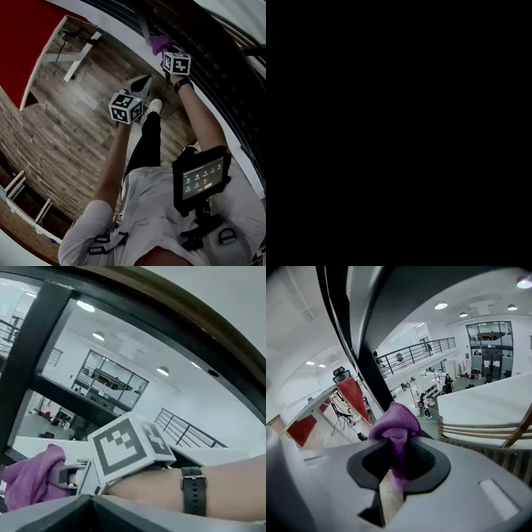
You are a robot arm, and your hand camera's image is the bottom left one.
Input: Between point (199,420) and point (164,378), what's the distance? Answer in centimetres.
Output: 317.7 centimetres.
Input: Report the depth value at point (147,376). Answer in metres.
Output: 7.877 metres.
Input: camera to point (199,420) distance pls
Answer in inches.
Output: 196.6 inches.
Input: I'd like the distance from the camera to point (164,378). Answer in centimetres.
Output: 765.5 centimetres.
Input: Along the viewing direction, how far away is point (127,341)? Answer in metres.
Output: 5.816 metres.
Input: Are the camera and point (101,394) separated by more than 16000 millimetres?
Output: No.
